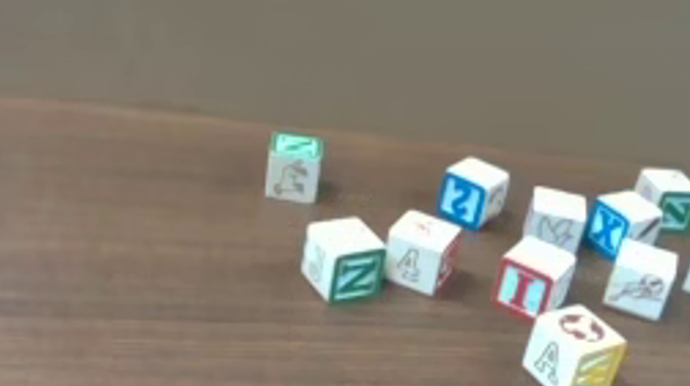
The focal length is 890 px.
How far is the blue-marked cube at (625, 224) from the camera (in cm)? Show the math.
Real size ≈ 3.9 cm
Endpoints: (590, 224), (658, 224)
Size in the image = 658 − 590 = 68 px
Depth = focal length × real size / size in the image = 890 × 3.9 / 68 = 51.0 cm
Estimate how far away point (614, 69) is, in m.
0.630
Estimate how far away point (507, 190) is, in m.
0.537
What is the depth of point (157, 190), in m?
0.502
